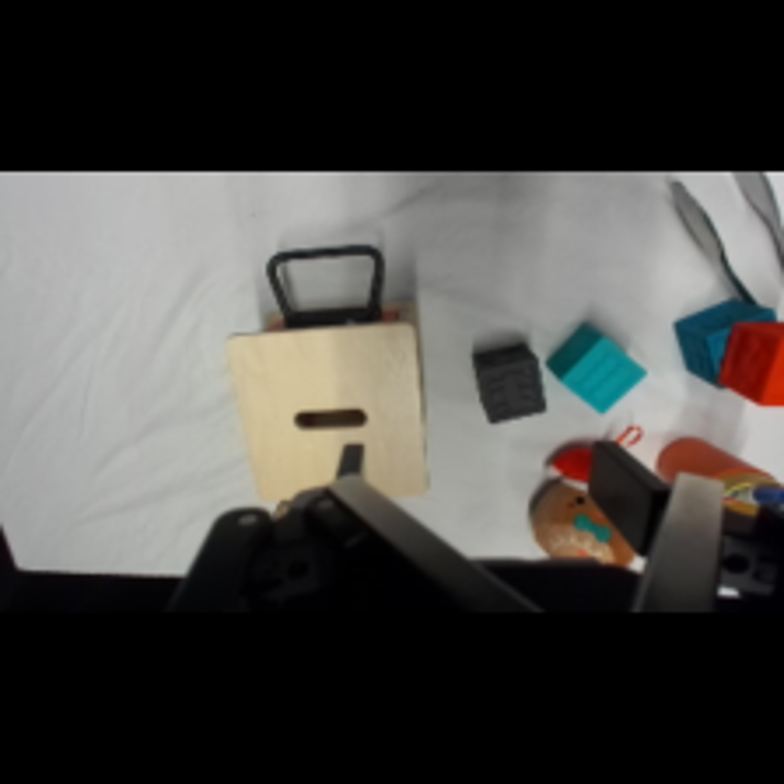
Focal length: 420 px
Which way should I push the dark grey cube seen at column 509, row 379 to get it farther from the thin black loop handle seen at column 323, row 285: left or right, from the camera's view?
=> right
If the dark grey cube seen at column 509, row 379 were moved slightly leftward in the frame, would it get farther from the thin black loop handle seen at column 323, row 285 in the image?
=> no
